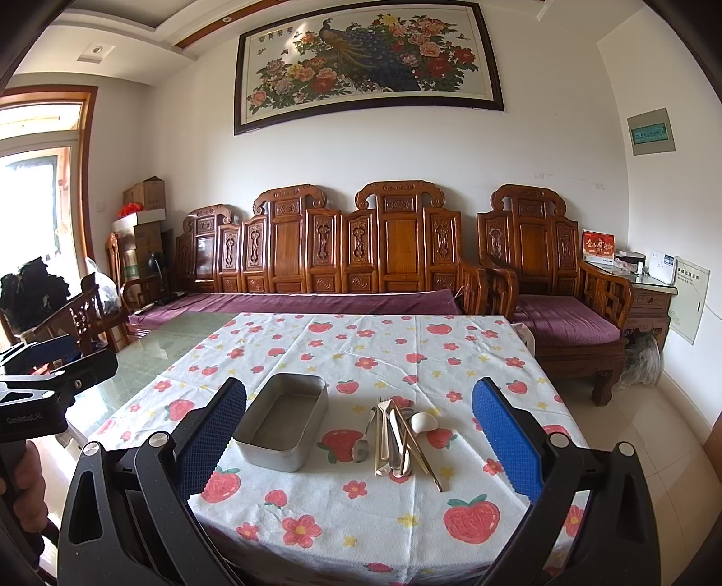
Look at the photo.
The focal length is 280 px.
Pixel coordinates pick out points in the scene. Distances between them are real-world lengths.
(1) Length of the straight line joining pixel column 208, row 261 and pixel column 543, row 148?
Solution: 2.43 metres
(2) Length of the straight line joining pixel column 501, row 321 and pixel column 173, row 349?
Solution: 1.12 metres
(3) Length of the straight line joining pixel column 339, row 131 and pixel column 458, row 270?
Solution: 1.11 metres
